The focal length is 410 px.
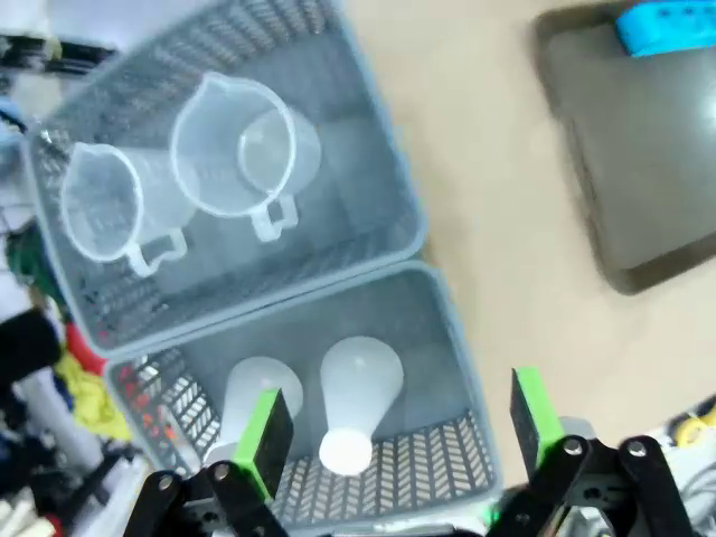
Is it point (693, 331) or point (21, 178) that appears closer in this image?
point (693, 331)

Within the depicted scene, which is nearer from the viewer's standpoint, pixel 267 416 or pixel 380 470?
pixel 267 416

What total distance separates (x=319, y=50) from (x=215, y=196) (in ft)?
0.56

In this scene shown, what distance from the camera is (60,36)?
1.19 metres

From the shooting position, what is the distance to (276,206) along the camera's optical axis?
37.8cm

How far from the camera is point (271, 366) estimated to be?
0.41 metres

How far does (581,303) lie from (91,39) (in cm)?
183.8

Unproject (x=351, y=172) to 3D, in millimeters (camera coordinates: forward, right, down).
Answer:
(368, -8, -94)

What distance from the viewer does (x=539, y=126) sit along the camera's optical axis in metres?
0.34

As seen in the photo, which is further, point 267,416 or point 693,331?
point 693,331

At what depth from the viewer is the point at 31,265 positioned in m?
1.21

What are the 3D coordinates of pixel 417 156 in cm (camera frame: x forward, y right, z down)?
(36.4, 5.3, -11.0)

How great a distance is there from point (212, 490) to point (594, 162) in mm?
404

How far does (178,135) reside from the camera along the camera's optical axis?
0.868 feet

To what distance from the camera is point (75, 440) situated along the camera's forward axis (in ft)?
5.44

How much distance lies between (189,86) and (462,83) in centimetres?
26.6

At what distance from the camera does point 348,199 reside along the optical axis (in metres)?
0.37

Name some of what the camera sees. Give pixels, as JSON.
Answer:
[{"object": "grey baskets", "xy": [464, 370]}, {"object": "beakers", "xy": [241, 147]}]
